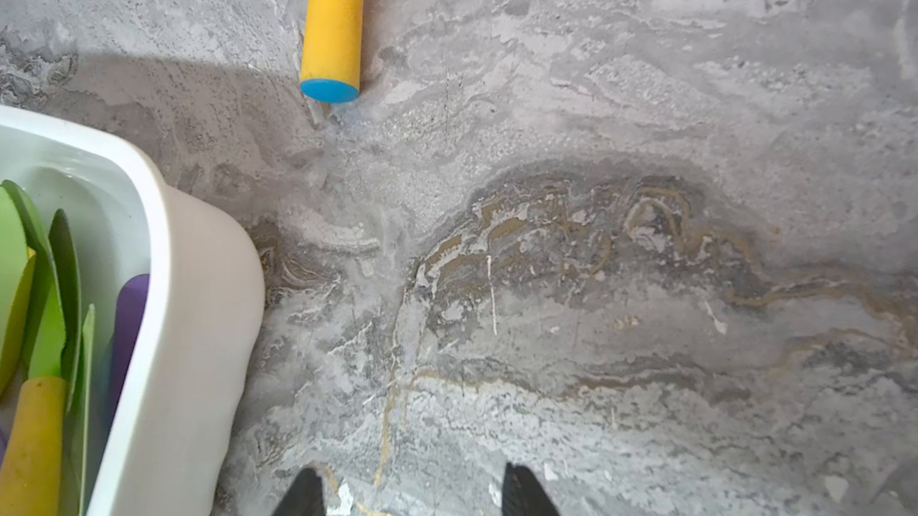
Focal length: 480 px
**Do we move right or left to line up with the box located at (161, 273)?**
left

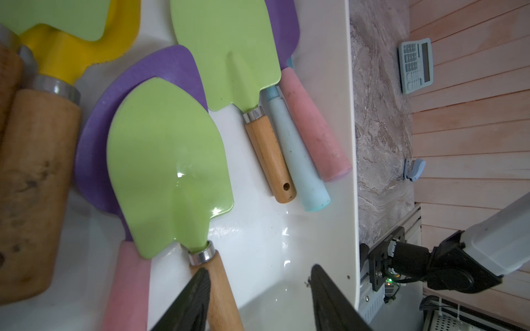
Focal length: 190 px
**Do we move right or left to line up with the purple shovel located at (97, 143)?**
left

